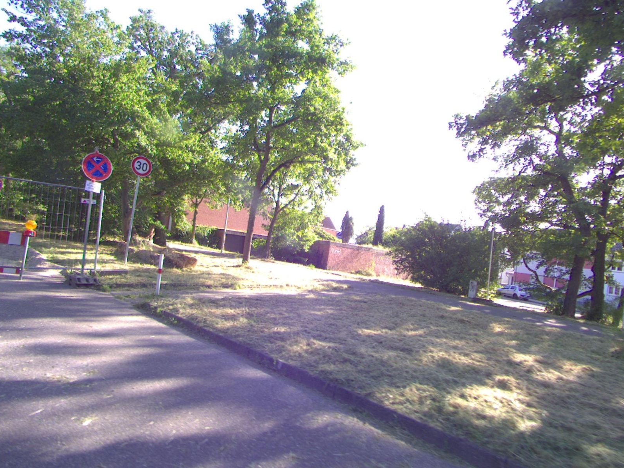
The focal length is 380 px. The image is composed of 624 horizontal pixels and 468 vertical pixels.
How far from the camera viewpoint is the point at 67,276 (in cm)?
1021

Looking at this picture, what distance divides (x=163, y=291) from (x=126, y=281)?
836 millimetres

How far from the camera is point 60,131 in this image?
16293mm

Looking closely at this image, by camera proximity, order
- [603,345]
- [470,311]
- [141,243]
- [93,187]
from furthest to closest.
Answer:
1. [93,187]
2. [141,243]
3. [470,311]
4. [603,345]

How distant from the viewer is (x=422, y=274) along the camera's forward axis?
1920cm

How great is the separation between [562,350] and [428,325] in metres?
2.59

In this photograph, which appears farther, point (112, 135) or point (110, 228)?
point (110, 228)

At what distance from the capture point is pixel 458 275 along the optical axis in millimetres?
18282

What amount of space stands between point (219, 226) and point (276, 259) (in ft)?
55.6

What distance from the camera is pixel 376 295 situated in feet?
44.8

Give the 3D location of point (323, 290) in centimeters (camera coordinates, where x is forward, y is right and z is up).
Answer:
(1350, 45, -192)

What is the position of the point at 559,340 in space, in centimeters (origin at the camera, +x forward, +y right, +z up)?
(844, 568, -236)

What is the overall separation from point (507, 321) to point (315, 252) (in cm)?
1973

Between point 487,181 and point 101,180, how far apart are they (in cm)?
2121

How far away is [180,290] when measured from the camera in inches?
387

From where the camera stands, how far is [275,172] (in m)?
16.7

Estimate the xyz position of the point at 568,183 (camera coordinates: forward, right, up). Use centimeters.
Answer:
(1931, 1339, 253)

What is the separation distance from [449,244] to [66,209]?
67.5 feet

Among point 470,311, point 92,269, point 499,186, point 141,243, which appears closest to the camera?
point 92,269

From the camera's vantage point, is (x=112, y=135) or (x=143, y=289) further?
(x=112, y=135)

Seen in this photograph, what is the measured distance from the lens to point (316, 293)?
12.4m

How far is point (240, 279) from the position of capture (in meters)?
12.5

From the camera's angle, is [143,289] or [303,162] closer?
[143,289]
